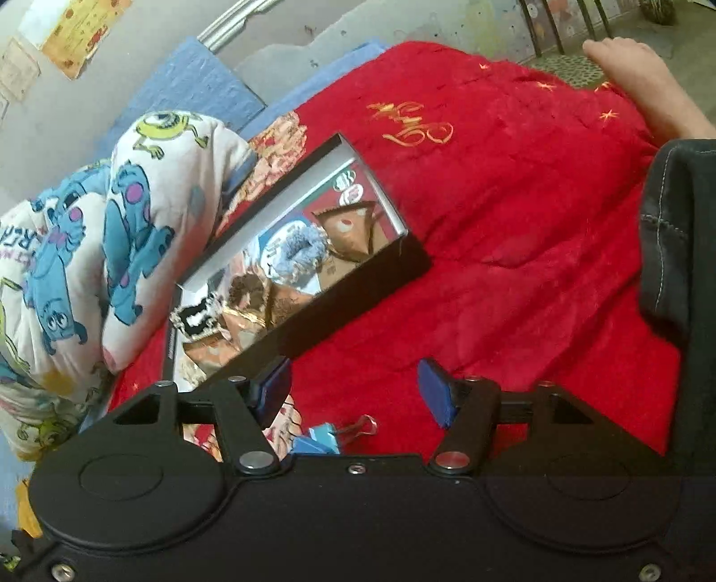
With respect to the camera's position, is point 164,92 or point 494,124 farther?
point 164,92

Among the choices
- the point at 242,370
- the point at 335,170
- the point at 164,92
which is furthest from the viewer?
the point at 164,92

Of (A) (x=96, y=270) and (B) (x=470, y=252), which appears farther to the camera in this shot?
(A) (x=96, y=270)

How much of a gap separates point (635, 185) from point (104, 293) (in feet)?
2.48

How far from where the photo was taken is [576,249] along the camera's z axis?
0.18 meters

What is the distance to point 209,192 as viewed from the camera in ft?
1.72

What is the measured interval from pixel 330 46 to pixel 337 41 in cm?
3.1

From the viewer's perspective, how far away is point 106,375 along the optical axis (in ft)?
1.79

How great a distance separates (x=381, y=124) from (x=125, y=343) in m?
0.55

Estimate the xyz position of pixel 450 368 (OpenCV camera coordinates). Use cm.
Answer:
(5.7, 5.2, 19.0)

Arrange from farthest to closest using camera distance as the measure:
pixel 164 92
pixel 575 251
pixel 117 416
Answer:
pixel 164 92 > pixel 575 251 > pixel 117 416

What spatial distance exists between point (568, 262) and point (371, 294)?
0.14 metres

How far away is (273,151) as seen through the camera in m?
0.59

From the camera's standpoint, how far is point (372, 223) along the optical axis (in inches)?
11.11

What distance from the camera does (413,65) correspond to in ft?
1.56

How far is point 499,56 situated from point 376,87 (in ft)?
3.11

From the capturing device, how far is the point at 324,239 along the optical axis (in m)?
0.31

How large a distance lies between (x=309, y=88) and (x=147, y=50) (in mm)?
663

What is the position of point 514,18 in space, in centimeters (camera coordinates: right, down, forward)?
(63.3, -104.8, 90.3)

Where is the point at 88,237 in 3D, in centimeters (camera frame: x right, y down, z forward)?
(-47.5, -7.8, 44.8)

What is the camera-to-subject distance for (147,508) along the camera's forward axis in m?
0.04

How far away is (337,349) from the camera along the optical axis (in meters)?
0.25

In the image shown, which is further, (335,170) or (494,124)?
(335,170)
